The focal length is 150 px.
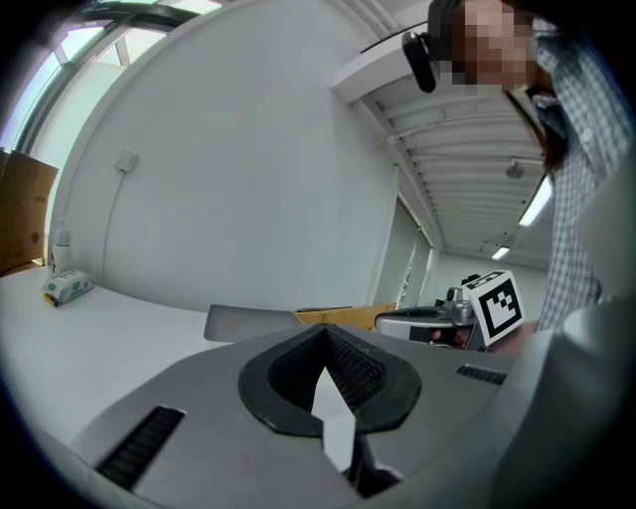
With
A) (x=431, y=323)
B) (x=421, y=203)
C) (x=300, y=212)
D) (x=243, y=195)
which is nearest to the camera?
(x=431, y=323)

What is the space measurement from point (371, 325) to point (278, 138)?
73.69 inches

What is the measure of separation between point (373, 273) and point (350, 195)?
84.4 cm

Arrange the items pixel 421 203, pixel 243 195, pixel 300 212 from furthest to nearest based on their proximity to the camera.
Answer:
pixel 421 203, pixel 300 212, pixel 243 195

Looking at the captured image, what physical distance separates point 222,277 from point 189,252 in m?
0.193

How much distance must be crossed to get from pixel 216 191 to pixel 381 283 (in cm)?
209.4

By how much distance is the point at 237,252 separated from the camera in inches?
26.61

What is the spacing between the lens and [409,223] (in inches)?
96.12

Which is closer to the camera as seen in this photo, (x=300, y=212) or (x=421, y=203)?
(x=300, y=212)

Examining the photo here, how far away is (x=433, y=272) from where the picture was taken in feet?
13.053

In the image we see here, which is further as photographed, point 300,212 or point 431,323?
point 300,212

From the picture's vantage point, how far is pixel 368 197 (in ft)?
4.132

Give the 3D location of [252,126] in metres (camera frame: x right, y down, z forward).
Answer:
(-0.339, -0.647, 0.593)

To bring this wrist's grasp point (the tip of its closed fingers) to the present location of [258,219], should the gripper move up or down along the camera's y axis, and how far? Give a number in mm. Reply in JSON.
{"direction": "up", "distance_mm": 226}

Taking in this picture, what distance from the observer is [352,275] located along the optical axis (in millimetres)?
1282

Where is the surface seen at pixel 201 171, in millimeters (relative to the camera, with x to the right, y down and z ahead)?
(-519, -360, 509)

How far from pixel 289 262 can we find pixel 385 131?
4.841 feet

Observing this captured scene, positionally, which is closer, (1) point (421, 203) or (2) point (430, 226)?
(1) point (421, 203)

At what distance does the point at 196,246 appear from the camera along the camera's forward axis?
55.4cm

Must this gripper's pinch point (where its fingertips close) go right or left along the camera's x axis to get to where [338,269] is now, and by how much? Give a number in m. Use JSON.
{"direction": "right", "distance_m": 0.139}

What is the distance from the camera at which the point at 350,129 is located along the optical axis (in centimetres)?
100.3

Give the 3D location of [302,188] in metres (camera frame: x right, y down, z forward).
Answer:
(-0.100, -0.385, 0.845)

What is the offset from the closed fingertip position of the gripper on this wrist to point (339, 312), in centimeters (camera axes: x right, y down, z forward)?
(14.7, 41.1, 101.0)

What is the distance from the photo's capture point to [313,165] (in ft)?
2.825

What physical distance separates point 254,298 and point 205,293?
258 mm

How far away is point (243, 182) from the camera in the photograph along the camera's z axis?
63.9 centimetres

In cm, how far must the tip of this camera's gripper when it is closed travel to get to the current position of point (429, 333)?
14.9
